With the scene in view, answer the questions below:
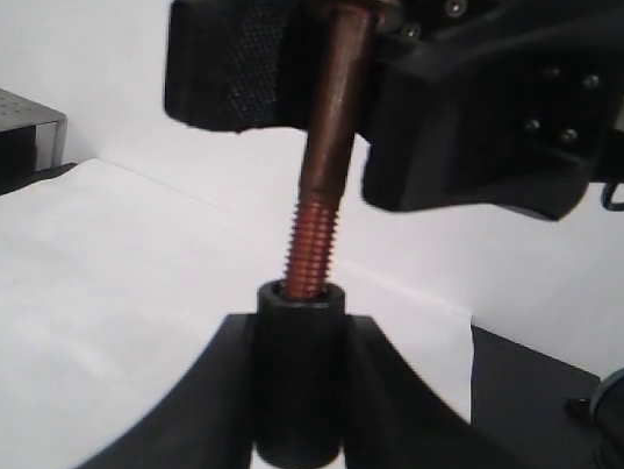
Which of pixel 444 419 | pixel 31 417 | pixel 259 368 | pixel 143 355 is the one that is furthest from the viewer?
pixel 143 355

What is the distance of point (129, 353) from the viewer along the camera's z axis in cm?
49.0

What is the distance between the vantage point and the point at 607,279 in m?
0.677

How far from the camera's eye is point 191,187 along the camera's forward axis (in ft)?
2.482

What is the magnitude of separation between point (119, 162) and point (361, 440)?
737mm

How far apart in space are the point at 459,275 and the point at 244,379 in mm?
647

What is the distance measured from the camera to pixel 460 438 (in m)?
0.077

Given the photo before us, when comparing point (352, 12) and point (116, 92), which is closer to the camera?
point (352, 12)

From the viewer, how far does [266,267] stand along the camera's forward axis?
673mm

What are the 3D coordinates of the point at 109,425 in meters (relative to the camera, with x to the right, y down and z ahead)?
(-0.149, 0.140, 0.428)

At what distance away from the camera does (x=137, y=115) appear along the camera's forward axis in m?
0.734

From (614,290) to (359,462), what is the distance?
2.207 ft

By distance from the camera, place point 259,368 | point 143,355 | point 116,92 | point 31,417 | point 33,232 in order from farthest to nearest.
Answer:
point 116,92 → point 33,232 → point 143,355 → point 31,417 → point 259,368

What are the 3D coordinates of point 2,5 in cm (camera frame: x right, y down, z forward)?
(-39.6, -29.4, 71.7)

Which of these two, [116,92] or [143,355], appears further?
[116,92]

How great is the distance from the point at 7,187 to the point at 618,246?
70.2 centimetres

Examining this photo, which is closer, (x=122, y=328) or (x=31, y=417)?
(x=31, y=417)

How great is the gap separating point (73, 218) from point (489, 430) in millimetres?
486

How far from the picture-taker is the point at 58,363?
45.6 cm

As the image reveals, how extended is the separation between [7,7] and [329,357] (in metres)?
0.791

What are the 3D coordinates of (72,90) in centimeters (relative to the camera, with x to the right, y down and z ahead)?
(-31.5, -19.0, 74.2)

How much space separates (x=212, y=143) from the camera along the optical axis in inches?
28.56

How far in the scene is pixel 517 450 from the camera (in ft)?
1.828
